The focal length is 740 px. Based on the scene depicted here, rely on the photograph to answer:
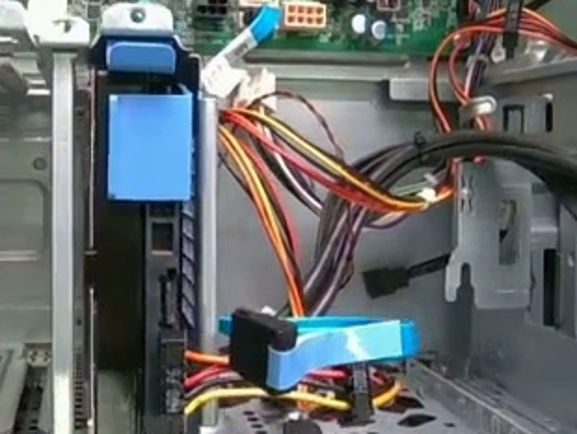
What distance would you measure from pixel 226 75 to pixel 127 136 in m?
0.102

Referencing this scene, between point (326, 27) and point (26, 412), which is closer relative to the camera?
point (26, 412)

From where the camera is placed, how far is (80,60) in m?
0.176

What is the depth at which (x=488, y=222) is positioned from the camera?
1.027ft

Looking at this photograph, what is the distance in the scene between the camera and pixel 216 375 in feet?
0.617

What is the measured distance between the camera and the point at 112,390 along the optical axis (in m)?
0.184

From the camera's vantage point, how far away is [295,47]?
329 millimetres

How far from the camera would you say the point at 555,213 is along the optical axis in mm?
376

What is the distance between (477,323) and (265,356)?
225mm

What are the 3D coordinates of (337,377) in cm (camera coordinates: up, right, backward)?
(-4.1, 1.2, -19.4)

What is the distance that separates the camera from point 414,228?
0.365 metres

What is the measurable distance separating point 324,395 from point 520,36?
0.635 feet

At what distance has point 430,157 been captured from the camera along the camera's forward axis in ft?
1.005

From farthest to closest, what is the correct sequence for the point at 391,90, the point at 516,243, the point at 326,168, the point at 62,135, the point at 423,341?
the point at 423,341 > the point at 391,90 > the point at 516,243 > the point at 326,168 > the point at 62,135

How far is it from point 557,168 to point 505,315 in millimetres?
89

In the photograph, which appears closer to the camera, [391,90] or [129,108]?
[129,108]

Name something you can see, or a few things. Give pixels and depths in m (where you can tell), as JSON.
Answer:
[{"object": "blue connector", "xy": [324, 349]}, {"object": "disk", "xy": [146, 306], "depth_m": 0.185}]

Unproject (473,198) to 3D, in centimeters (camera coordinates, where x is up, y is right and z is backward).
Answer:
(0.8, 7.4, -31.0)
